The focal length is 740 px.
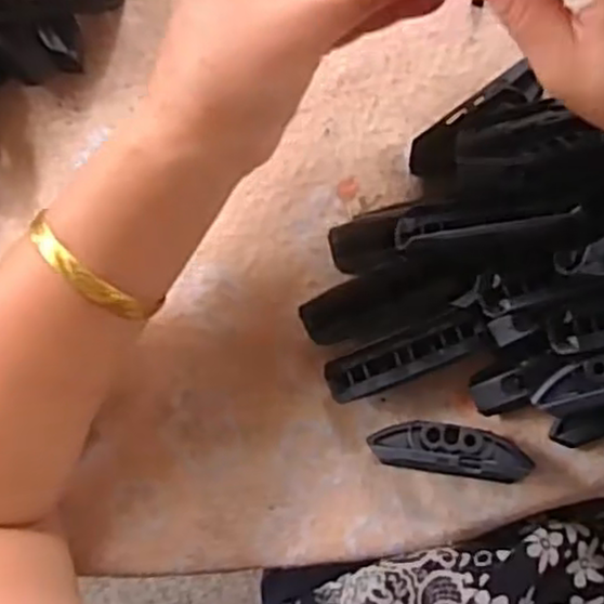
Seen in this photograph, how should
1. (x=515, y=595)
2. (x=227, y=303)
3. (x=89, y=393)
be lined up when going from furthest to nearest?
(x=227, y=303), (x=89, y=393), (x=515, y=595)

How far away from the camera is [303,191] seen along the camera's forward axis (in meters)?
0.348

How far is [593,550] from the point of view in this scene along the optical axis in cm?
33.3

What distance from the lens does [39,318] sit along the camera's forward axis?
0.288 meters

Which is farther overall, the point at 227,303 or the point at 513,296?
the point at 227,303

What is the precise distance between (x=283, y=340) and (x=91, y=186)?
0.374ft

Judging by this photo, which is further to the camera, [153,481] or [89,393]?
[153,481]

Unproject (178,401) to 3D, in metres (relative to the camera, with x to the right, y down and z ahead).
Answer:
(-0.055, 0.048, 0.356)

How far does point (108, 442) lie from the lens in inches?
14.17

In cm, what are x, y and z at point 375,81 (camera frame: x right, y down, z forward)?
(3.5, -9.8, 34.4)

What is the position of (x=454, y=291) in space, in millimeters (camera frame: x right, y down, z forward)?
(68, -3, 320)

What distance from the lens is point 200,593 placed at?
1.100 m

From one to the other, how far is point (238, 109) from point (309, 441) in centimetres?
15.7

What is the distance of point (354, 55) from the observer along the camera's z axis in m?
0.346

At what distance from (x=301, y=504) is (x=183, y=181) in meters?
0.160

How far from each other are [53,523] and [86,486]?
0.021 meters

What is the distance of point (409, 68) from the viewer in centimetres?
34.1

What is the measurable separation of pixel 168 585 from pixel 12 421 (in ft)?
2.986

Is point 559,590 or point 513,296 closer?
point 513,296

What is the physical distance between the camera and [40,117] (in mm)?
376

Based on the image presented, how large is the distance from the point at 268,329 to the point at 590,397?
14.8cm

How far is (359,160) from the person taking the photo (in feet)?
1.123

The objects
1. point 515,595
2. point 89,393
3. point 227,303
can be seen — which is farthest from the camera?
point 227,303
